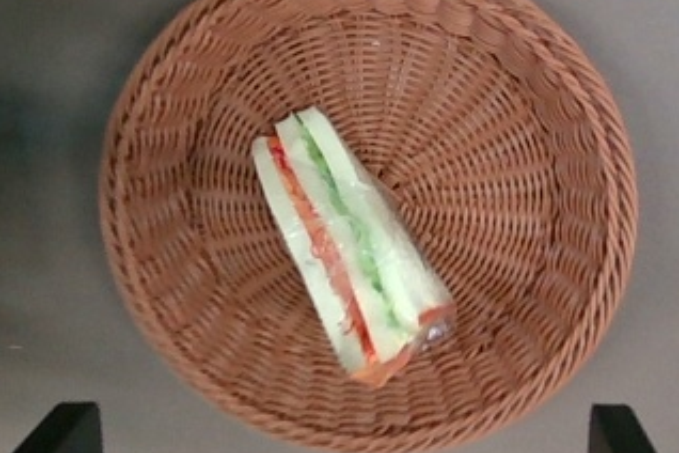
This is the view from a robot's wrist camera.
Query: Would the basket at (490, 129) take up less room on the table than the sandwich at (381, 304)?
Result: No
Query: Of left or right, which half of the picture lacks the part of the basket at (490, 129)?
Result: Left
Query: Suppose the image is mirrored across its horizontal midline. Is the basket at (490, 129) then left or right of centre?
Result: Right
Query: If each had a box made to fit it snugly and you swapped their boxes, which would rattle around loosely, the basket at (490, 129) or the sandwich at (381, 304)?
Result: The sandwich
